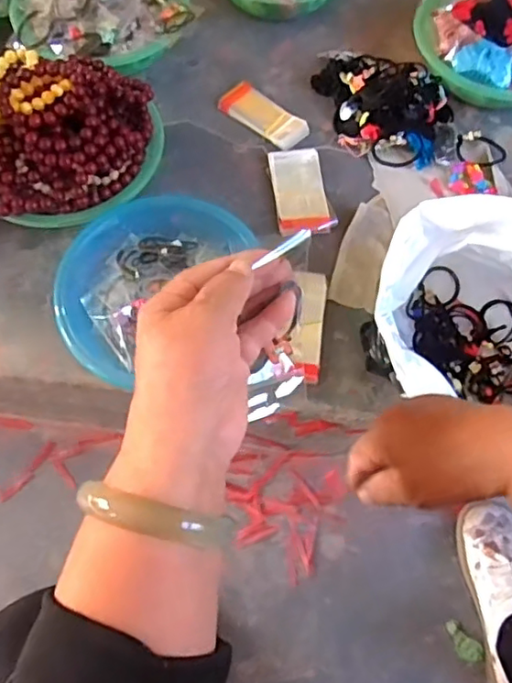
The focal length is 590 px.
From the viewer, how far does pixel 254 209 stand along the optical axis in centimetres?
76.7

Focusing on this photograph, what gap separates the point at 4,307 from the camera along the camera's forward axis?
2.320 feet

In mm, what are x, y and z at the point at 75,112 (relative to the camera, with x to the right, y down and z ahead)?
(-199, -252, 641)

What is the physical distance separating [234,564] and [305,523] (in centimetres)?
10.8

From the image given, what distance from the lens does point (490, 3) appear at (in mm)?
727

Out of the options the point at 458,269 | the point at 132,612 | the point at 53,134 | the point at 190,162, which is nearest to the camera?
the point at 132,612

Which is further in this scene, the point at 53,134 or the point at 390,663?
the point at 390,663

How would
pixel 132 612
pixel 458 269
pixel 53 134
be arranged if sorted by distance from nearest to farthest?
pixel 132 612, pixel 53 134, pixel 458 269

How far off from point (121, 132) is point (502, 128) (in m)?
0.536

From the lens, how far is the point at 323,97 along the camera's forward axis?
2.716ft

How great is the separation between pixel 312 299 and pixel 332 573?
35.9 centimetres

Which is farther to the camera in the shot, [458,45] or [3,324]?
[458,45]

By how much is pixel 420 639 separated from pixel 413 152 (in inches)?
24.45

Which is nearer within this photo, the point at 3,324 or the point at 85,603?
the point at 85,603

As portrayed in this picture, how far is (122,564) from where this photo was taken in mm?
259

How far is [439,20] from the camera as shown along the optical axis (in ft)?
2.659

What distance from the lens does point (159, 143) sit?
28.05 inches

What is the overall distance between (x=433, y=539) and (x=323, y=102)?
0.624 meters

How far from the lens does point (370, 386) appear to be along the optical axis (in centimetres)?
67.8

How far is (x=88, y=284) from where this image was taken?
0.666m

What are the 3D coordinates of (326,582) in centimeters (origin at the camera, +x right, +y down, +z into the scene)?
(9.0, 30.5, 77.7)

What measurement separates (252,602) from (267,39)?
2.610 feet

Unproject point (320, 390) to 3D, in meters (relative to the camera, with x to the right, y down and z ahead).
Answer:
(0.073, 0.054, 0.674)
